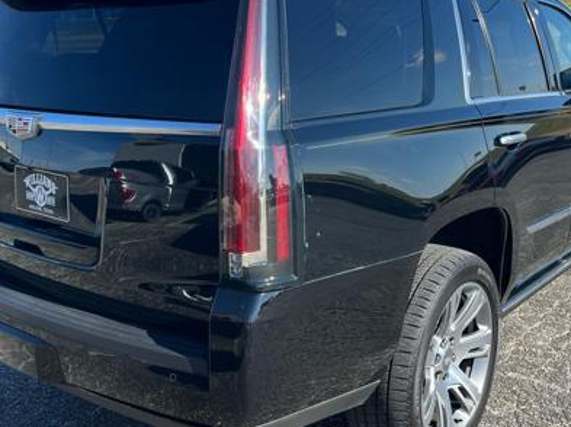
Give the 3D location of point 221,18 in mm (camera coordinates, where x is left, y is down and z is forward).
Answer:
(195, -595, 2142)

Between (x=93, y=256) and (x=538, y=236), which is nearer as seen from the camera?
(x=93, y=256)

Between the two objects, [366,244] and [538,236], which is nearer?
[366,244]

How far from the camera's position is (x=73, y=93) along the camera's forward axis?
7.87 feet

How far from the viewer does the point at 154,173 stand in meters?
2.13

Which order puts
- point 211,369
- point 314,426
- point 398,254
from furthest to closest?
1. point 314,426
2. point 398,254
3. point 211,369

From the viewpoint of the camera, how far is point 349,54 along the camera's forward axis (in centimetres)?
238

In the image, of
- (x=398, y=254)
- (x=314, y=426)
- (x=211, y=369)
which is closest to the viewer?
(x=211, y=369)

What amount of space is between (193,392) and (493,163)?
157 cm

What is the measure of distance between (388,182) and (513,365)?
1.75 metres

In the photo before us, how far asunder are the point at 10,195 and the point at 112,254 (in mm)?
556

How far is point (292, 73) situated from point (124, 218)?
27.1 inches

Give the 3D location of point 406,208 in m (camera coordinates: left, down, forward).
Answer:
(-0.41, -0.02, 2.43)

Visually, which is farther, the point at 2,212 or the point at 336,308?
the point at 2,212

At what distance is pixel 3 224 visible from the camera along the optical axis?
8.65 ft

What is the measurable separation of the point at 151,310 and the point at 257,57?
84 centimetres

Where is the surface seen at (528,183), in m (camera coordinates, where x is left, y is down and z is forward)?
(-1.11, -0.14, 3.25)

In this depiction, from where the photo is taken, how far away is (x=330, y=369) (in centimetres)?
229

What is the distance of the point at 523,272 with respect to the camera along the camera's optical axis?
11.2ft

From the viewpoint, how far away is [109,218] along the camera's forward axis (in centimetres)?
226

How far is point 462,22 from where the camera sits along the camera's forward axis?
2988 millimetres

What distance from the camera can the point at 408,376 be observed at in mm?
2502

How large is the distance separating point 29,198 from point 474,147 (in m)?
1.68
